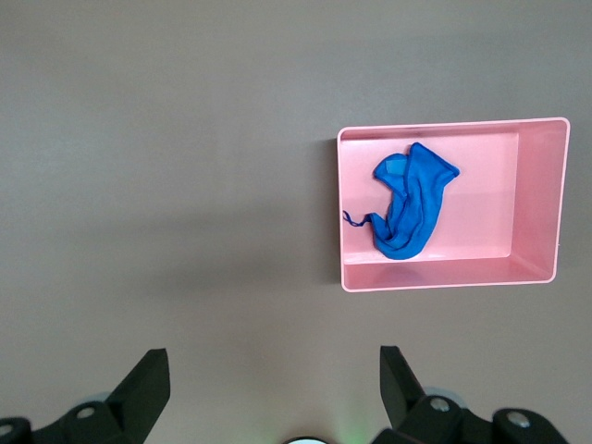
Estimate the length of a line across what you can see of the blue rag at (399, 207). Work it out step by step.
Real span ~ 17.3 cm
Opposite edges: (375, 241), (437, 155)
Span in pixels = sqrt((437 - 375)**2 + (241 - 155)**2) = 106 px
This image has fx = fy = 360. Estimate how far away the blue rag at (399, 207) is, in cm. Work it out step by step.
Depth = focal length * real span / span in pixels = 360 * 17.3 / 106 = 58.8 cm
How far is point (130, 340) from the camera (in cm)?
66.8
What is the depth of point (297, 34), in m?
0.56
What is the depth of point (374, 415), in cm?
69.3
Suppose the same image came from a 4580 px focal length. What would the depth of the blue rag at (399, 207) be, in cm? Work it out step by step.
Depth = focal length * real span / span in pixels = 4580 * 17.3 / 106 = 747.5 cm
